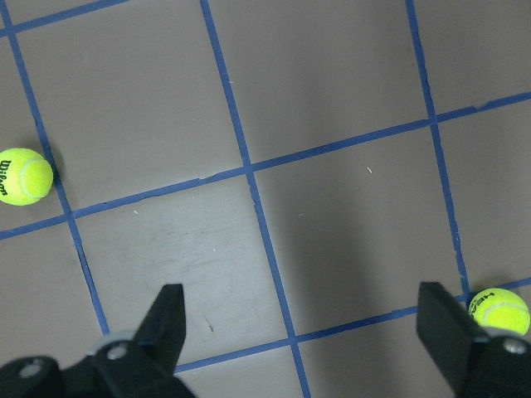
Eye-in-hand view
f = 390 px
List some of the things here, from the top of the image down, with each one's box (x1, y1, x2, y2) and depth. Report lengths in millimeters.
- yellow tennis ball: [0, 148, 53, 206]; 439 mm
- yellow tennis ball: [469, 288, 530, 336]; 460 mm

